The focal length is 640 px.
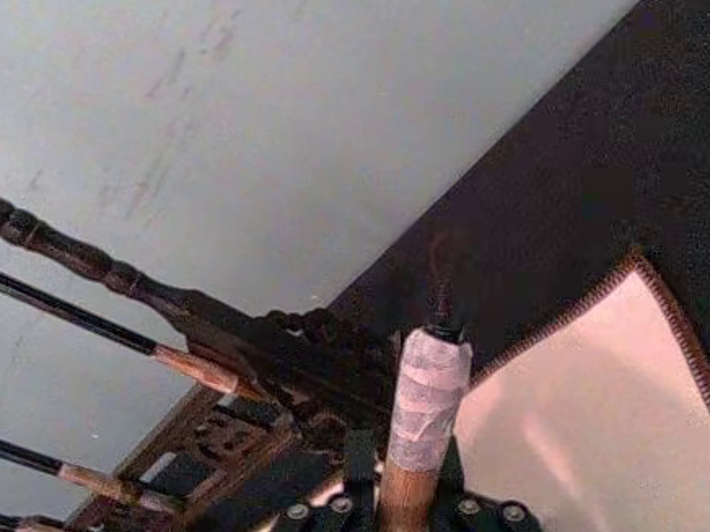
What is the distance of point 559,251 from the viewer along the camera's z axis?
299mm

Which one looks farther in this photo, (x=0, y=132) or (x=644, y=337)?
(x=0, y=132)

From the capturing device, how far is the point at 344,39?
35.6 centimetres

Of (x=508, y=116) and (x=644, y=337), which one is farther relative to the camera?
(x=508, y=116)

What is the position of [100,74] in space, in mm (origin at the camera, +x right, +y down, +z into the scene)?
(-148, -112, 372)

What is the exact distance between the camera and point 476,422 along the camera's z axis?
293mm

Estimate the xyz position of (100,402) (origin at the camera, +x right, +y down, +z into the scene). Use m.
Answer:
(-0.234, 0.126, 0.597)

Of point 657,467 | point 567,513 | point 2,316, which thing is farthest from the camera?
point 2,316

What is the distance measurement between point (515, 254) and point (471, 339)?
4.9cm

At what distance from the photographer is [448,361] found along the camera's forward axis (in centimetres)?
13.8

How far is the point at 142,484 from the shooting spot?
35.8cm

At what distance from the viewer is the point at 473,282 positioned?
13.72 inches

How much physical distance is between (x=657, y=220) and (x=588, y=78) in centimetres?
11.9

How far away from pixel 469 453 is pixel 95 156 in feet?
0.964

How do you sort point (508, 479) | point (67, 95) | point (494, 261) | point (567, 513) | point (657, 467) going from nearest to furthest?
point (657, 467) < point (567, 513) < point (508, 479) < point (494, 261) < point (67, 95)

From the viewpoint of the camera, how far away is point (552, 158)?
0.335 meters

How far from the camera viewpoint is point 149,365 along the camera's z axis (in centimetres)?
56.0

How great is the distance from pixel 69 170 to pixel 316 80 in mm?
176

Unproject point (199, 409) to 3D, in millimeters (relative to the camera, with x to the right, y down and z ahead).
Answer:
(-75, 69, 314)

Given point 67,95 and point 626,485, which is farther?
point 67,95

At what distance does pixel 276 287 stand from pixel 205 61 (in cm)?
18.4

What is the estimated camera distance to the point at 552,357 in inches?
10.60

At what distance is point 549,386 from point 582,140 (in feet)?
0.431
